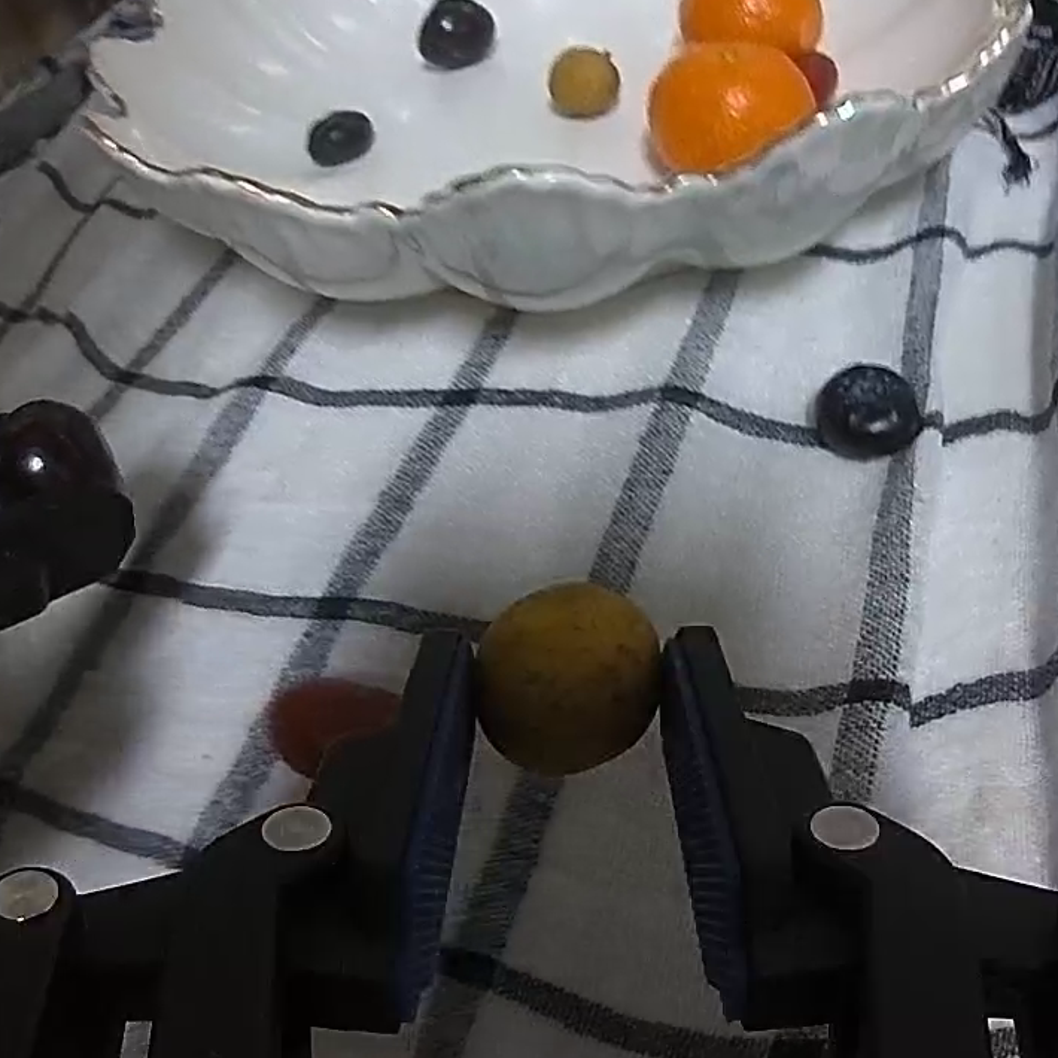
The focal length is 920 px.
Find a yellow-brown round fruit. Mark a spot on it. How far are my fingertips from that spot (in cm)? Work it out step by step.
Where the fingertips would meet: at (575, 659), depth ≈ 12.9 cm
Yellow-brown round fruit: at (565, 656), depth ≈ 11.2 cm
Ahead = object depth - fingertip depth = 11.2 - 12.9 = -1.7 cm
Right of the fingertips ≈ -0.1 cm
Down from the fingertips ≈ -0.5 cm
Distance = √(ahead² + right² + down²) = √((-1.7)² + (-0.1)² + (-0.5)²) = 1.8 cm
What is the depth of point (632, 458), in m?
0.20
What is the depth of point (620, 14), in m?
0.33
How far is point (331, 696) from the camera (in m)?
0.16
